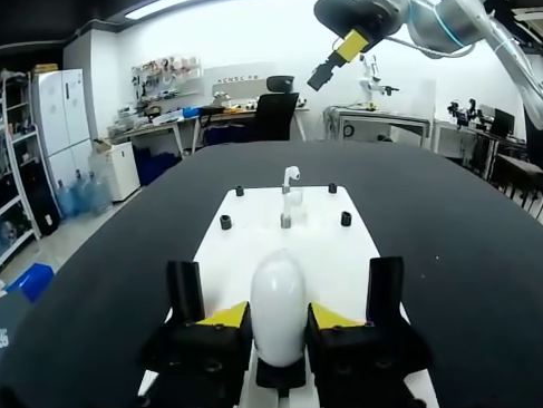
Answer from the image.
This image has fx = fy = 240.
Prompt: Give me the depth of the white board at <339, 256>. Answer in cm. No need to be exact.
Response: 18 cm

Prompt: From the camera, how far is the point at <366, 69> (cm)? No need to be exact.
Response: 225 cm

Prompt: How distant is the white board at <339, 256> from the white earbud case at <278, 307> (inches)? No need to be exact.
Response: 4 in

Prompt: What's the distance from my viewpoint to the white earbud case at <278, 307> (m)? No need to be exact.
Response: 0.09 m

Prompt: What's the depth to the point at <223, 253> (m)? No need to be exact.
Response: 0.20 m

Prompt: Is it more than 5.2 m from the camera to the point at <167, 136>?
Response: no

